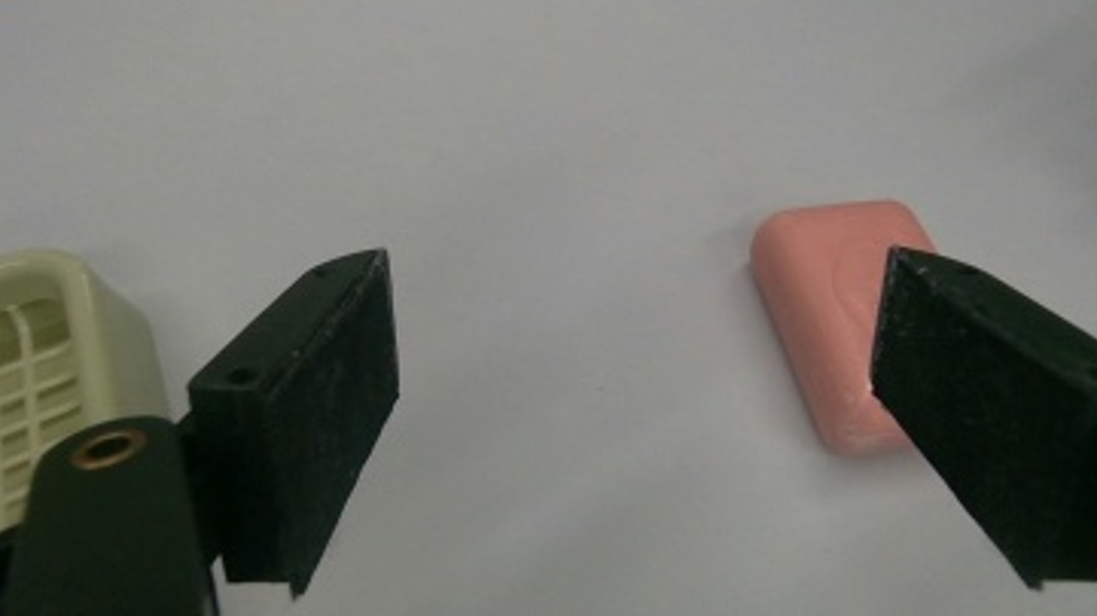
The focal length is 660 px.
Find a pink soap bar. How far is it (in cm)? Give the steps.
Position in the image: (821, 245)
Opposite edges: (844, 205), (844, 452)
Size in pixels = 452 − 205 = 247 px
Actual size ≈ 7.8 cm
Depth = focal length × actual size ÷ size in pixels = 660 × 7.8 ÷ 247 = 20.8 cm
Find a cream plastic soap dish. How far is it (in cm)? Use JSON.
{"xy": [41, 361], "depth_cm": 18.7}
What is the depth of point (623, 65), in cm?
29.5
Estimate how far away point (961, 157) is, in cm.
26.9
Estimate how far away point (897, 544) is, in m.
0.181
